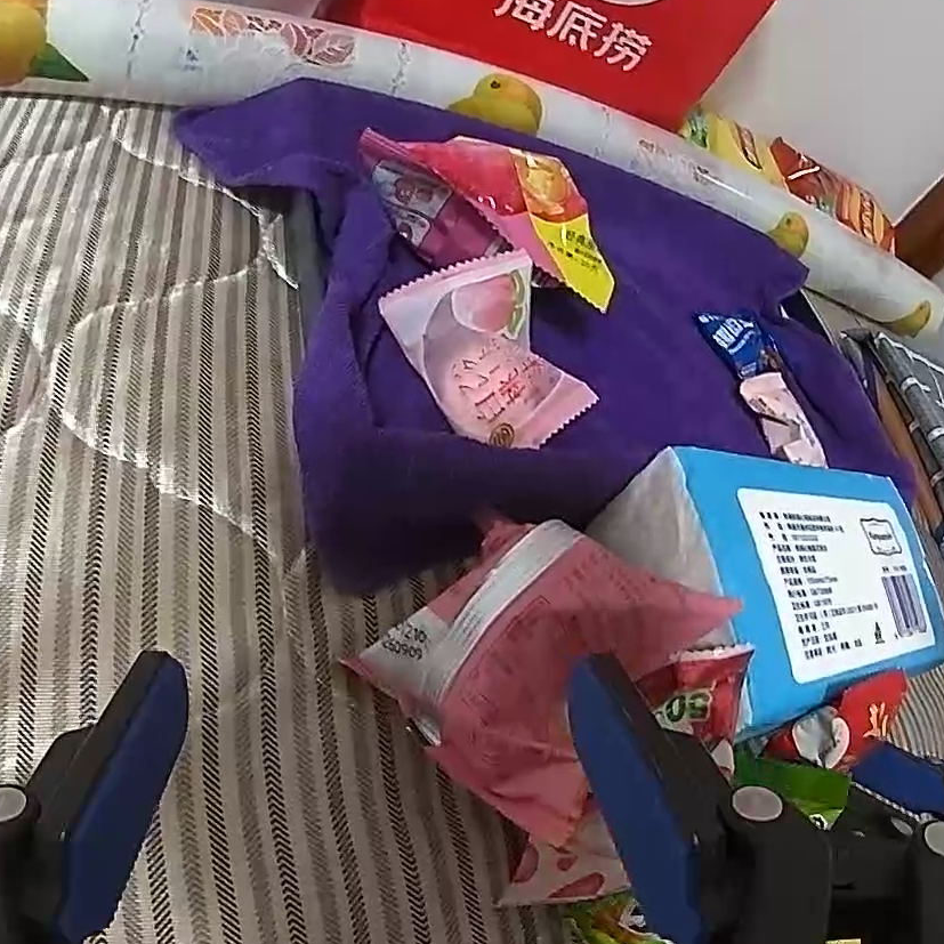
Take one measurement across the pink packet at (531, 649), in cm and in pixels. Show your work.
Real span ≈ 6.5 cm
Opposite edges: (444, 770), (604, 549)
Apparent span = √((604 - 444)² + (770 - 549)²) = 273 px
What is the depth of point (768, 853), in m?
0.063
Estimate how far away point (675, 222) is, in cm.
37.1
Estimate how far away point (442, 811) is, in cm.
17.6
